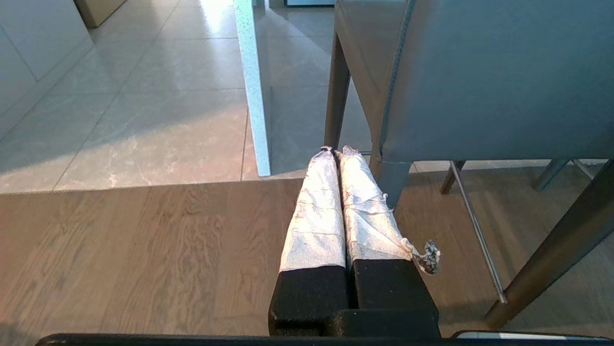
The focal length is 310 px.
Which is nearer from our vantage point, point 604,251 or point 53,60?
point 604,251

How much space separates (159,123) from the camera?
1273mm

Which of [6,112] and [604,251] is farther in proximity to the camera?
[6,112]

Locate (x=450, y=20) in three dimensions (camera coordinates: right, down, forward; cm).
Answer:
(10.6, -11.6, 22.9)

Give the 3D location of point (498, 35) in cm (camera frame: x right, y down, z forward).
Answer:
(14.8, -11.0, 23.9)

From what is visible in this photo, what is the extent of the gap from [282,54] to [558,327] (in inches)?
64.62

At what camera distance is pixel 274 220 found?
3.100 feet

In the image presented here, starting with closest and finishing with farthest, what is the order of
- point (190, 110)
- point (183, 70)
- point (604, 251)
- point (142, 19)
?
1. point (604, 251)
2. point (190, 110)
3. point (183, 70)
4. point (142, 19)

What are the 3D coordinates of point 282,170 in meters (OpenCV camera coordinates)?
(-0.092, -0.021, 1.094)

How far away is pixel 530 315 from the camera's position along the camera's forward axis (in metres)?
0.754

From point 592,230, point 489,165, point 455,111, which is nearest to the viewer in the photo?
point 455,111

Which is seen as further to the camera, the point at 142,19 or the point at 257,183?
the point at 142,19

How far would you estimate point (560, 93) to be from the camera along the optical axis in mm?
281

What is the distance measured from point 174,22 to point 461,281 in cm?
224.4

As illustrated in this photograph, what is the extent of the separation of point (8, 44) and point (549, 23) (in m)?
1.784

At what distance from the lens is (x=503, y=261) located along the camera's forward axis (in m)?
0.857

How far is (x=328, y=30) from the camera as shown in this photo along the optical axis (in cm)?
196.4

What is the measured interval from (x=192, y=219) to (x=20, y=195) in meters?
0.596

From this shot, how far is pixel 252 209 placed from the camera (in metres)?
0.973

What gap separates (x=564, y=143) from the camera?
0.330m

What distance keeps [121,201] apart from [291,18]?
1678mm

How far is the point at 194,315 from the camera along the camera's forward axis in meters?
0.749

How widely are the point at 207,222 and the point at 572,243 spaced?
851mm
